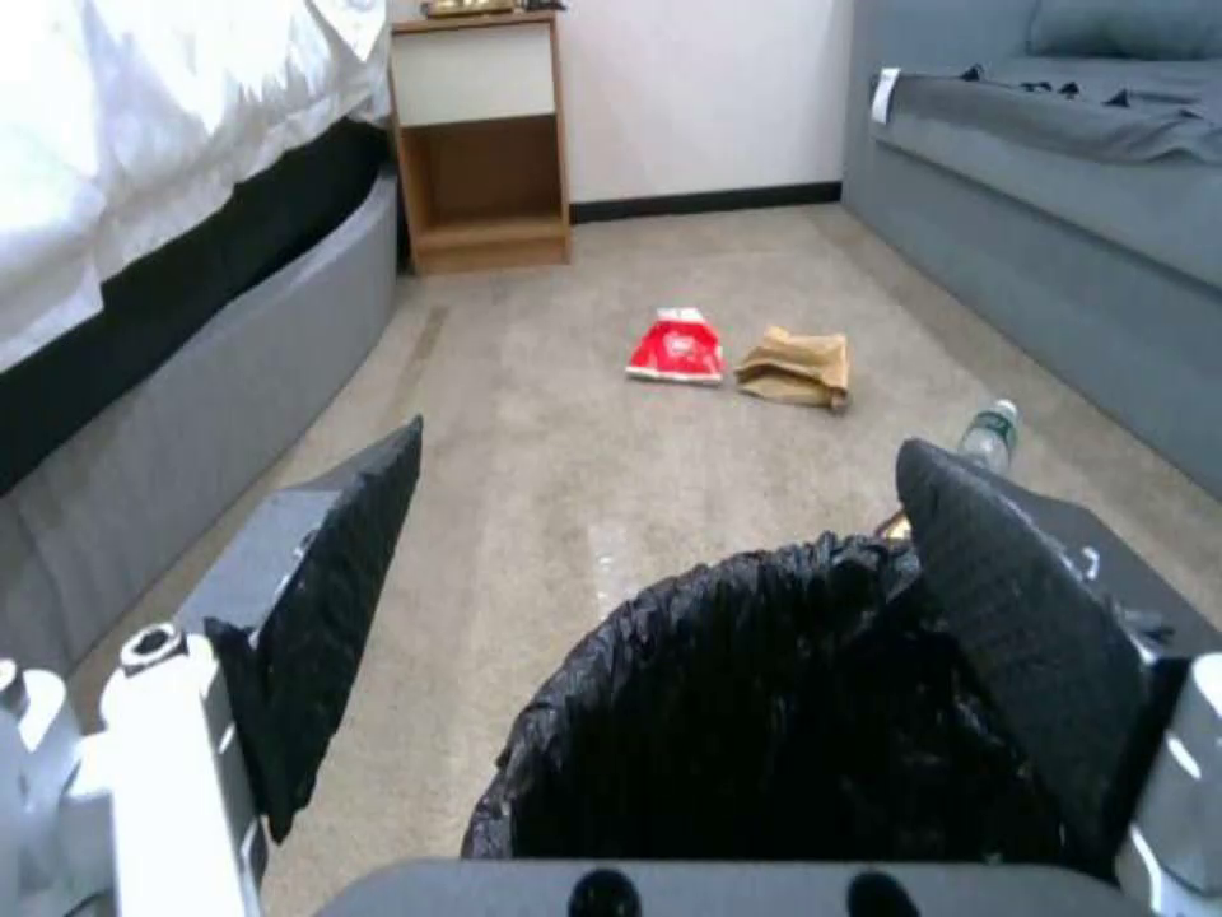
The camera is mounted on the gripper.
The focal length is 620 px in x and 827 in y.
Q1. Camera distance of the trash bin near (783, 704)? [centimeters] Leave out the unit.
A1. 28.1

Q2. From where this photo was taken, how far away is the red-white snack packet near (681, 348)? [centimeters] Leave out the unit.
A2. 105.5

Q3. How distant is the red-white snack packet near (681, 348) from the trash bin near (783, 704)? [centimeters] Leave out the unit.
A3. 80.7

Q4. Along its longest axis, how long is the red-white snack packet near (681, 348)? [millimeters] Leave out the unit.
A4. 140

